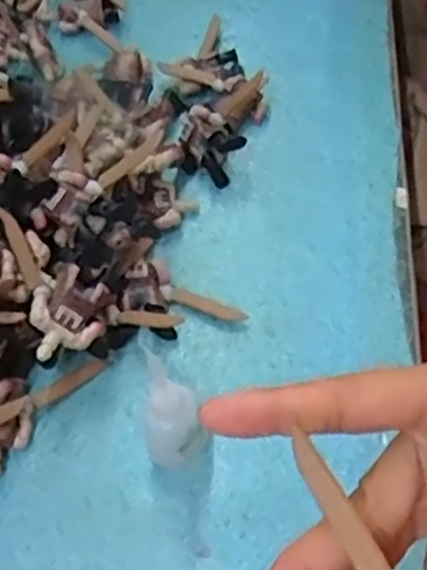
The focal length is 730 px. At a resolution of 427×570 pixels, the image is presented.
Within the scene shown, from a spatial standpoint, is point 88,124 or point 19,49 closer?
point 88,124

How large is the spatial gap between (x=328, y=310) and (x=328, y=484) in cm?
22.1

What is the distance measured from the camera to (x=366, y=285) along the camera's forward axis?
424 millimetres

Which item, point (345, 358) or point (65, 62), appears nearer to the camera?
point (345, 358)

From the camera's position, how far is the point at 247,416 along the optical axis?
216mm

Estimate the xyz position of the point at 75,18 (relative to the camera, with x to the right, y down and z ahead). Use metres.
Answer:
(-0.104, -0.201, 0.539)

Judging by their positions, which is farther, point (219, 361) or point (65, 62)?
point (65, 62)

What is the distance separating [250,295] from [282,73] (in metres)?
0.179

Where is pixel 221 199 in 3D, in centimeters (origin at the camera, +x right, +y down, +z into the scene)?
(0.5, -5.5, 46.6)

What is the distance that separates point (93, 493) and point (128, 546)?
0.032 meters

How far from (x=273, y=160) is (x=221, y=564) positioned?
24.7 cm

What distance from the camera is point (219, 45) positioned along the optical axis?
1.762 ft

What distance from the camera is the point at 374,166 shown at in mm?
466

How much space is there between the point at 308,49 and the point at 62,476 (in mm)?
348

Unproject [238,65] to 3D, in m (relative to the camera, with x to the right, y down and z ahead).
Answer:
(0.018, -0.159, 0.518)

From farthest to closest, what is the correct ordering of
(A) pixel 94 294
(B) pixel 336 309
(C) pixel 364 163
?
(C) pixel 364 163, (B) pixel 336 309, (A) pixel 94 294

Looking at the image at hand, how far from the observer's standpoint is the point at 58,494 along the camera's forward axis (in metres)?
0.378

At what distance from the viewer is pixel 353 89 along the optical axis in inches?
20.03

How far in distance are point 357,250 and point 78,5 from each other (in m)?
0.286

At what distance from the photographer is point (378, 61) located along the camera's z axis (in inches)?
20.67

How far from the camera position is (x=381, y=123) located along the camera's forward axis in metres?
0.492

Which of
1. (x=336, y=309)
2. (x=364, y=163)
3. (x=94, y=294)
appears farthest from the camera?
(x=364, y=163)

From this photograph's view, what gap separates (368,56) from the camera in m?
0.528
